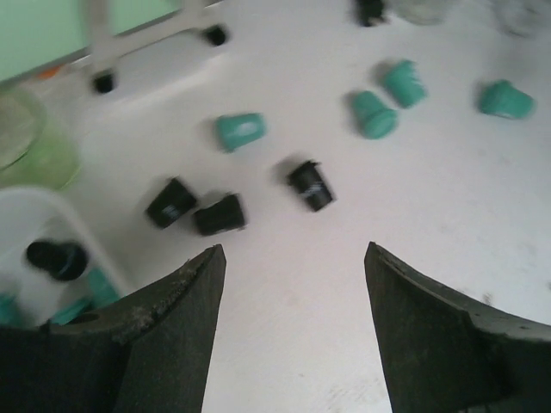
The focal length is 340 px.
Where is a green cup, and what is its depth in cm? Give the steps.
Location: (504, 101)
Opposite edges: (504, 116), (510, 83)
Size in the image = sqrt((510 - 504)^2 + (116 - 83)^2) = 34 px
Real size: about 3.3 cm
Distance = focal length * real size / size in the image = 340 * 3.3 / 34 = 33.0 cm
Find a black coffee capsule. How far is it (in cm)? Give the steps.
Location: (306, 181)
Opposite edges: (298, 167), (326, 205)
Size in the image = sqrt((326 - 298)^2 + (205 - 167)^2) = 47 px
Real size: about 4.3 cm
Distance = focal length * real size / size in the image = 340 * 4.3 / 47 = 31.1 cm
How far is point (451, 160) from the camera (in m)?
0.347
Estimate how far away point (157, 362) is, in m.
0.079
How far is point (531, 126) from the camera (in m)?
0.362
